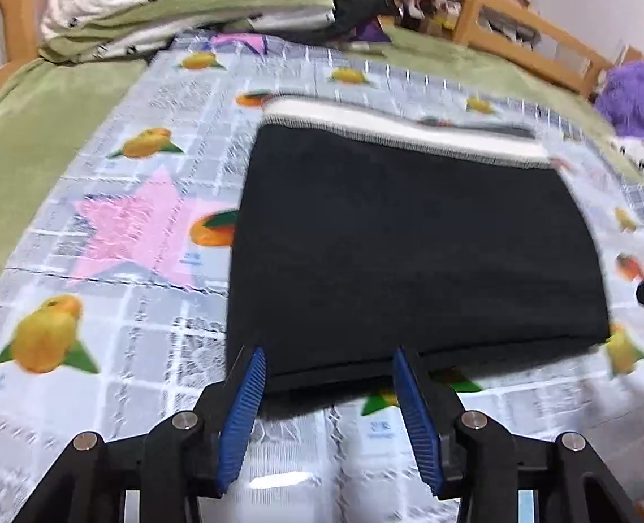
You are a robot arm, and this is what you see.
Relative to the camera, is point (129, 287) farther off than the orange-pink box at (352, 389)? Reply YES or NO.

no orange-pink box visible

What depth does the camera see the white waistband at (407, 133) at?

31.7 centimetres

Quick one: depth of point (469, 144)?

31.8 centimetres

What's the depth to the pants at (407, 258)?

22.6 centimetres

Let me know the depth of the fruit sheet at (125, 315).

19.9 centimetres

